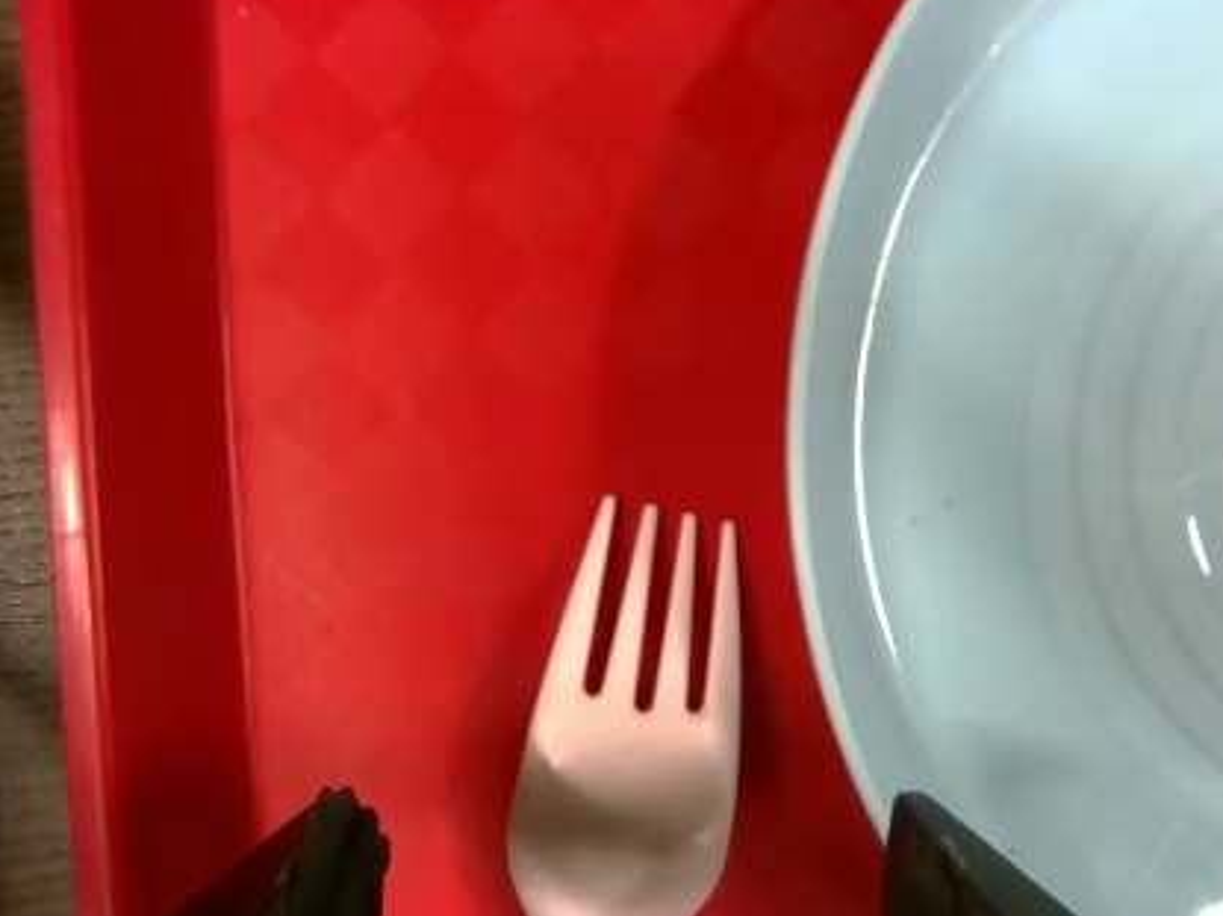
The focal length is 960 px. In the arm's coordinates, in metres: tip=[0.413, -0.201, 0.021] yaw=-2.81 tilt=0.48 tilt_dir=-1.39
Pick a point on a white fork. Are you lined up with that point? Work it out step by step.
White fork: at (640, 767)
Going straight down, the gripper lands at: (615, 789)
Error right in the image ~ 0.003 m
Error up in the image ~ 0.003 m
Image right, in the arm's axes = (cos(yaw), sin(yaw)) = (cos(-2.81), sin(-2.81)) = (-0.946, -0.326)
Image up, in the arm's axes = (-sin(yaw), cos(yaw)) = (0.326, -0.946)
Move = error right * image right + error up * image up = 0.003 * (-0.946, -0.326) + 0.003 * (0.326, -0.946) = (-0.002, -0.004) m
Target = tip + move = (0.413, -0.201) + (-0.002, -0.004) = (0.411, -0.205) m
Distance to move = sqrt((-0.002)**2 + (-0.004)**2) = 0.004 m
Lined up (within 0.02 m)? 0.004 < 0.02, so yes
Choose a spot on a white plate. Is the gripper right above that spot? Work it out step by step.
White plate: at (1195, 416)
Going straight down, the gripper lands at: (615, 789)
Error right in the image ~ 0.075 m
Error up in the image ~ 0.047 m
Image right, in the arm's axes = (cos(yaw), sin(yaw)) = (cos(-2.81), sin(-2.81)) = (-0.946, -0.326)
Image up, in the arm's axes = (-sin(yaw), cos(yaw)) = (0.326, -0.946)
Move = error right * image right + error up * image up = 0.075 * (-0.946, -0.326) + 0.047 * (0.326, -0.946) = (-0.056, -0.069) m
Target = tip + move = (0.413, -0.201) + (-0.056, -0.069) = (0.357, -0.270) m
Distance to move = sqrt((-0.056)**2 + (-0.069)**2) = 0.089 m
Lined up (within 0.02 m)? 0.089 >= 0.02, so no
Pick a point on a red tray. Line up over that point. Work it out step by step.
Red tray: at (399, 325)
Going straight down, the gripper lands at: (615, 789)
Error right in the image ~ -0.028 m
Error up in the image ~ 0.057 m
Image right, in the arm's axes = (cos(yaw), sin(yaw)) = (cos(-2.81), sin(-2.81)) = (-0.946, -0.326)
Image up, in the arm's axes = (-sin(yaw), cos(yaw)) = (0.326, -0.946)
Move = error right * image right + error up * image up = -0.028 * (-0.946, -0.326) + 0.057 * (0.326, -0.946) = (0.045, -0.045) m
Target = tip + move = (0.413, -0.201) + (0.045, -0.045) = (0.458, -0.246) m
Distance to move = sqrt(0.045**2 + (-0.045)**2) = 0.064 m
Already lined up (within 0.02 m)? 0.064 >= 0.02, so no
